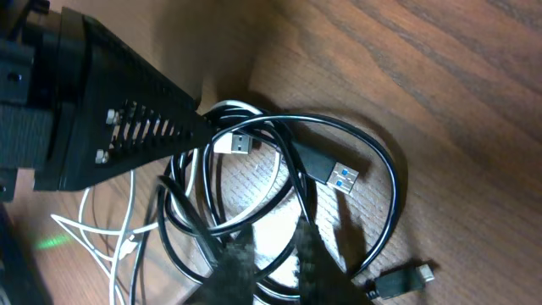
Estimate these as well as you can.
Suppose the right side of the image were blacked out. Would the small black plug at column 402, row 278 be hidden? Answer in JSON. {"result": "yes"}
Would it be wrong to say the gripper is to the left of the small black plug at column 402, row 278 in the wrist camera image? Answer in JSON. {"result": "no"}
Which of the small black plug at column 402, row 278 or the blue-tipped USB plug at column 334, row 173 would a wiper moving downward from the image's top border reach sooner? Answer in JSON. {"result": "the blue-tipped USB plug"}
